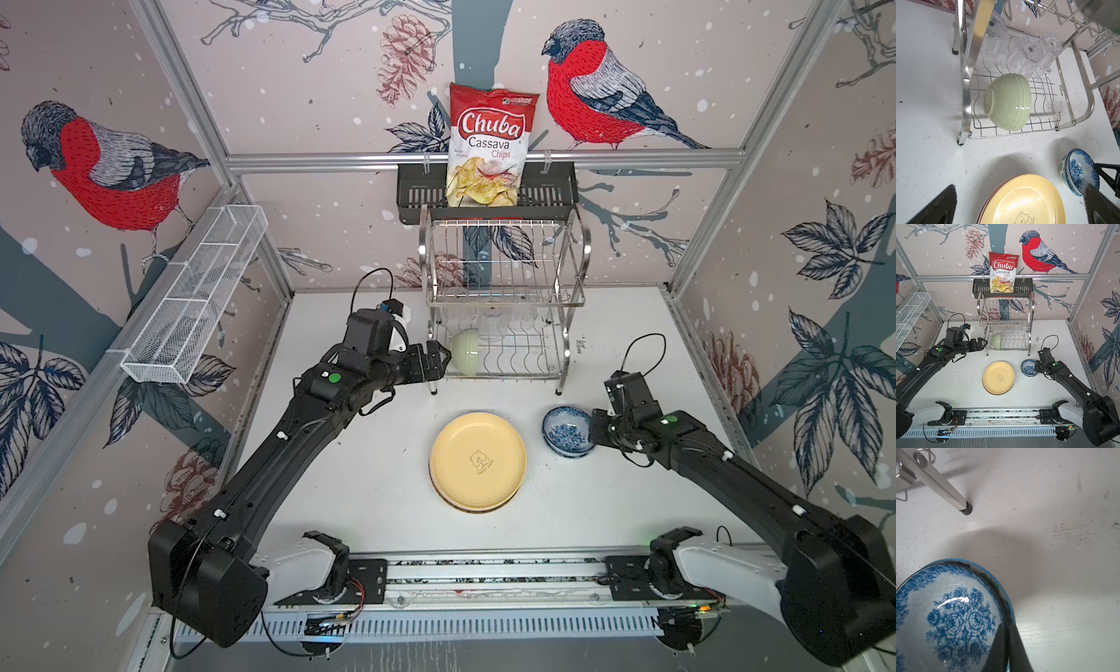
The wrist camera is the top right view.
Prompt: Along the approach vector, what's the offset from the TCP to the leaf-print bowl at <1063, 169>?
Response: 20.5 centimeters

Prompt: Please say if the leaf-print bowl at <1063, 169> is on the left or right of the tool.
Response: Right

